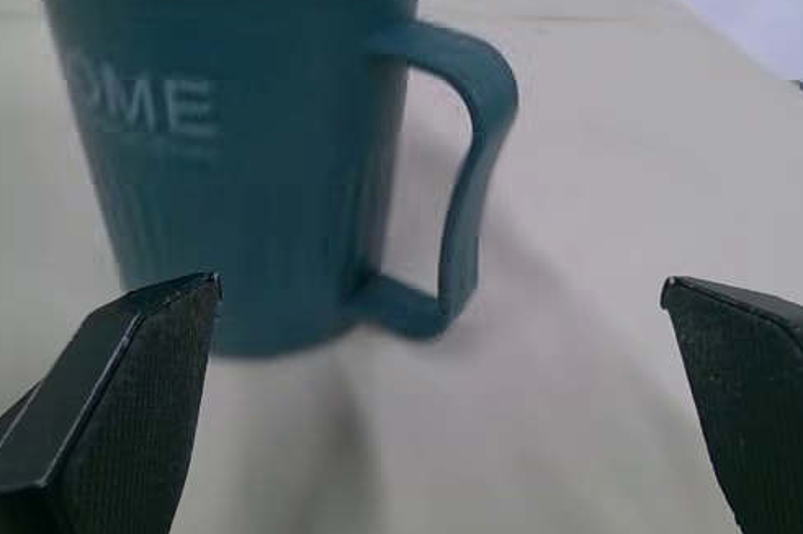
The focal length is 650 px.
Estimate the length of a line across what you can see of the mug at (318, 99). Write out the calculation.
Physical size ~ 8.5 cm
Edge pixels: (89, 165), (496, 49)
Size in pixels = sqrt((496 - 89)**2 + (165 - 49)**2) = 423 px
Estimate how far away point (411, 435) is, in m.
0.143
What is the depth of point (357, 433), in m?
0.141
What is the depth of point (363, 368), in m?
0.155
